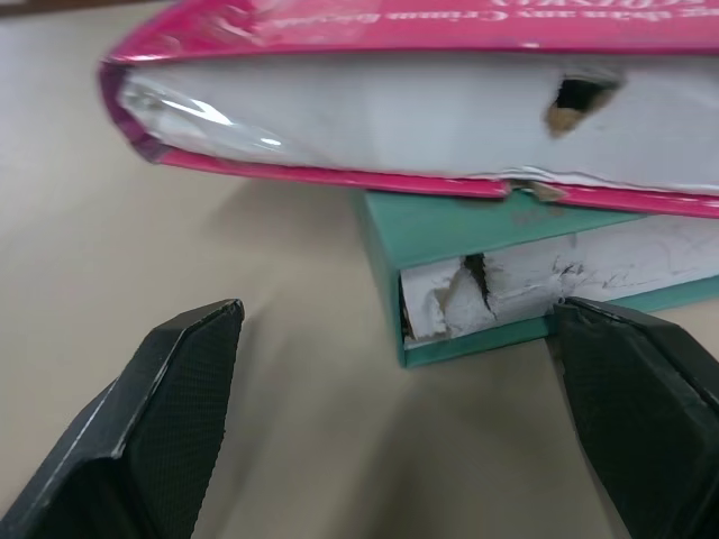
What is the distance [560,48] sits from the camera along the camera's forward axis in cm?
6.6

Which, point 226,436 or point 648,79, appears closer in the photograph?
point 648,79

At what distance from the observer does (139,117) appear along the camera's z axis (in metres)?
0.10

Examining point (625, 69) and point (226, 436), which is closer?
point (625, 69)

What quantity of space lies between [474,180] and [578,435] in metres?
0.06

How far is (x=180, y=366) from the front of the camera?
0.226 ft

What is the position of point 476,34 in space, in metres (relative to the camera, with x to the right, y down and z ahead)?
(0.020, -0.038, 0.071)

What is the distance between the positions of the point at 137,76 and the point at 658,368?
0.361ft

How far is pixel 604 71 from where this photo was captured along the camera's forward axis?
69mm

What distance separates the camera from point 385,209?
0.09 m

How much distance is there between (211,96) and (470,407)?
0.09 meters

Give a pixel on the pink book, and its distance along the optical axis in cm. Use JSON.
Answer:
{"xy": [449, 107], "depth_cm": 7.9}

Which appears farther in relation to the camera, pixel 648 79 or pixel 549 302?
pixel 549 302

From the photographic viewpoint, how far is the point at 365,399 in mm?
99

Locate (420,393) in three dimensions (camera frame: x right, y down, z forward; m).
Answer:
(0.015, 0.028, 0.099)

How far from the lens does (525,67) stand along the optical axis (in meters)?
0.07

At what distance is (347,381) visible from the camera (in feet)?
0.33

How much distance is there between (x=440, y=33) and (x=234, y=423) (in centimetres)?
8.7

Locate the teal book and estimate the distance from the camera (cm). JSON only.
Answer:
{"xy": [506, 258], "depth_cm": 8.8}
